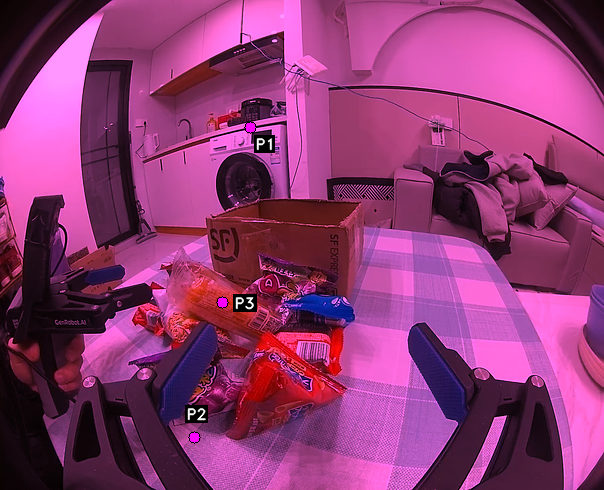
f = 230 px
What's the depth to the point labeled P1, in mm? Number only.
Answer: 1443
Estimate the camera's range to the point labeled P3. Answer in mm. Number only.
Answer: 186
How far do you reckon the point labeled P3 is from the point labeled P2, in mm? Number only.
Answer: 121
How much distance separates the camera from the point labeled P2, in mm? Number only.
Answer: 122
